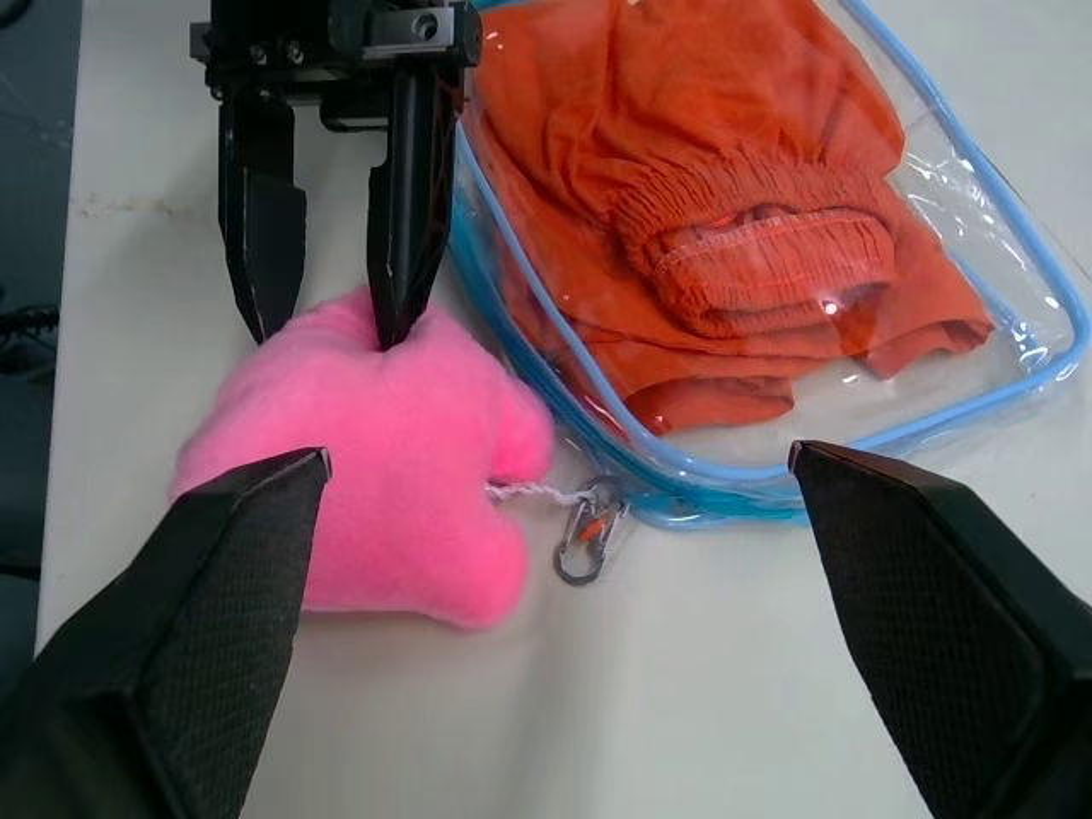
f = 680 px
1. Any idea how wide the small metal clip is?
Probably around 14 millimetres.
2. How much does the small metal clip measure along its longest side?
It measures roughly 35 millimetres.
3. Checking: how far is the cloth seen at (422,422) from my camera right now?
It's about 158 millimetres away.
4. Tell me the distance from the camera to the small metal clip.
Looks like 213 millimetres.
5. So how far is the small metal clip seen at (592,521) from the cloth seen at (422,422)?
roughly 78 millimetres
